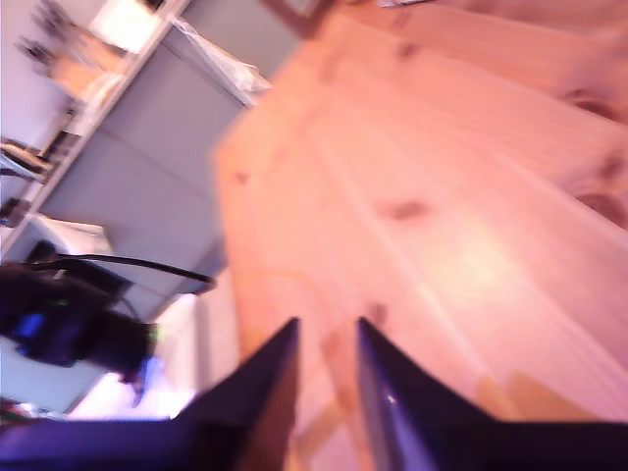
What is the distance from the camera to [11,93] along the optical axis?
85.81 inches

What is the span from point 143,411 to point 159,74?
5.801ft

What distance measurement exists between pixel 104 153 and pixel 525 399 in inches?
83.19

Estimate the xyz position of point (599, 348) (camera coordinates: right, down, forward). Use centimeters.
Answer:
(12.3, 4.9, 19.6)

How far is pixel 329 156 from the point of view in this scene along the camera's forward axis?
48.3 centimetres

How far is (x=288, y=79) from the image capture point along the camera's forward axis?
73.1 centimetres

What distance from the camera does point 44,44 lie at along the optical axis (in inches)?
83.92

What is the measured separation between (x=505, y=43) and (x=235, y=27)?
181.0 cm

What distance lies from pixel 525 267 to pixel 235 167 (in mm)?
538

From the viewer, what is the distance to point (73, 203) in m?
2.031

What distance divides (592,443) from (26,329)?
0.453 meters

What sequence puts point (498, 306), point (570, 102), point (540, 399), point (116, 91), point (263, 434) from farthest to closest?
point (116, 91) → point (570, 102) → point (498, 306) → point (540, 399) → point (263, 434)

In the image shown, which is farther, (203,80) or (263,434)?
(203,80)

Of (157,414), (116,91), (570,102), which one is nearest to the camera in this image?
(570,102)

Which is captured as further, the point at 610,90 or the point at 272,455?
the point at 610,90

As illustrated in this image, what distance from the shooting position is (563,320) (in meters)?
0.214

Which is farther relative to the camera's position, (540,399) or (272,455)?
(540,399)

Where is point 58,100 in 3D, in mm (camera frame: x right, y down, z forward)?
(-1321, -692, 2247)

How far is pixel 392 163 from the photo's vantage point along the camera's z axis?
38.7cm

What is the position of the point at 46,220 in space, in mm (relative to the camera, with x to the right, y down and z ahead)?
(-1208, -78, 1968)

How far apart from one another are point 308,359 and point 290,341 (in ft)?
0.764

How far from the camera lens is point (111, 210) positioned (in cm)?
209.5

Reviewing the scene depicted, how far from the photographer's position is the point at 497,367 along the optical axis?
0.741 feet
